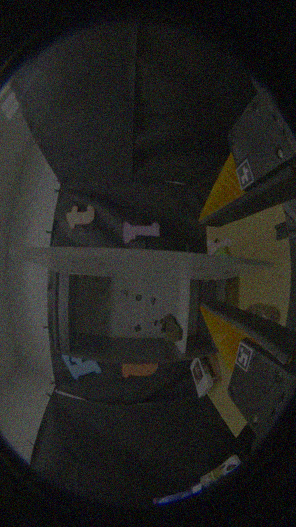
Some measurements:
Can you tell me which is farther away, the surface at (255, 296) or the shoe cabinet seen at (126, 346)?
The shoe cabinet seen at (126, 346)

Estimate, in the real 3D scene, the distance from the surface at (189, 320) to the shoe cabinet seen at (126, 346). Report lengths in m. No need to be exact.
0.42 m

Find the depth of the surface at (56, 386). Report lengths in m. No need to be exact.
0.96 m

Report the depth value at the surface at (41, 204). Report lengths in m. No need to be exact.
1.23 m

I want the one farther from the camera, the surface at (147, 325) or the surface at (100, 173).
The surface at (100, 173)

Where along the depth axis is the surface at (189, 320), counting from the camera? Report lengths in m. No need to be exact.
0.87 m

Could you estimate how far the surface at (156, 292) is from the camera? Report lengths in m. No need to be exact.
0.91 m

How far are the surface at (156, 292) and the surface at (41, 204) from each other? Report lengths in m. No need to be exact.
1.49 m

